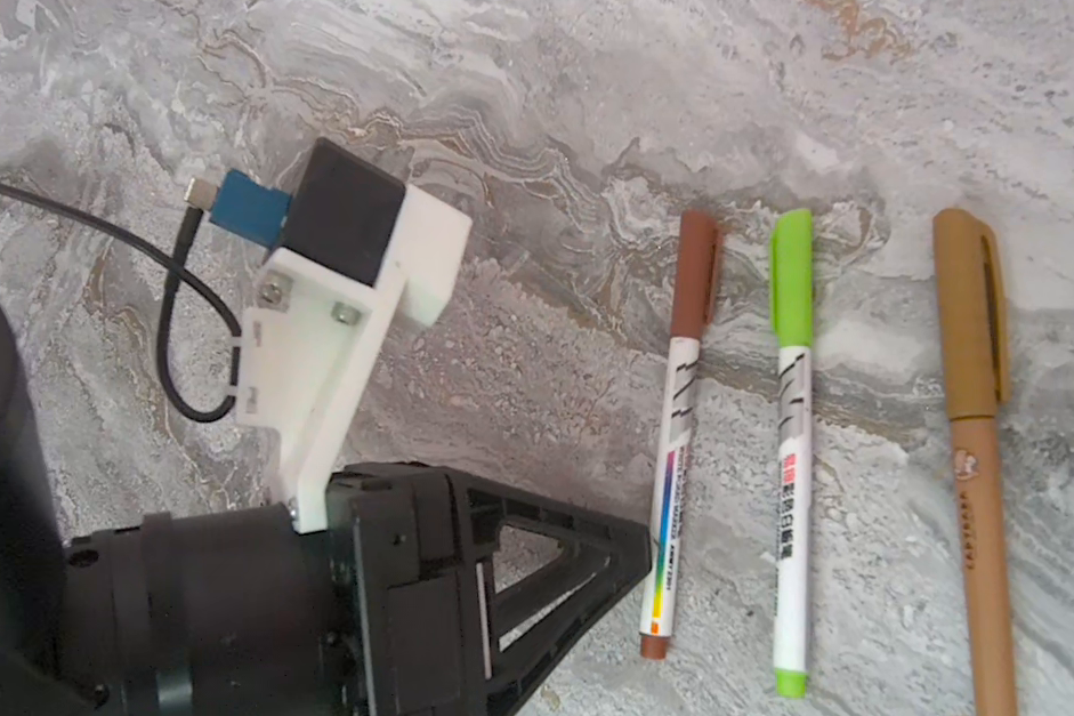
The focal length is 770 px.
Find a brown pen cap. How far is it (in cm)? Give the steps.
Position in the image: (971, 282)
Edges: (964, 211), (980, 416)
Span in pixels = sqrt((980 - 964)**2 + (416 - 211)**2) = 206 px
Physical span ~ 5.6 cm
Depth = focal length * physical span / span in pixels = 770 * 5.6 / 206 = 20.9 cm
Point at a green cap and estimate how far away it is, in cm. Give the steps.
Position in the image: (796, 230)
Edges: (791, 212), (791, 345)
Span in pixels = 345 - 212 = 133 px
Physical span ~ 4.0 cm
Depth = focal length * physical span / span in pixels = 770 * 4.0 / 133 = 23.2 cm
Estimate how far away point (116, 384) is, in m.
0.414
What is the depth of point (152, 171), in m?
0.425
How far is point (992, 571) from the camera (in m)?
0.209
